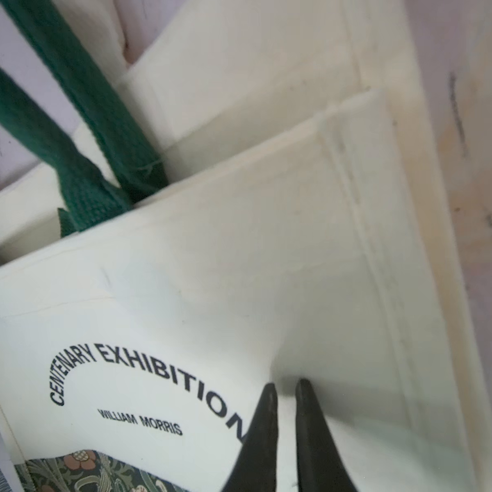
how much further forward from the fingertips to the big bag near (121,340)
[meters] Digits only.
0.031
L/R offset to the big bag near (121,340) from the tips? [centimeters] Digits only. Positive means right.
-7.6
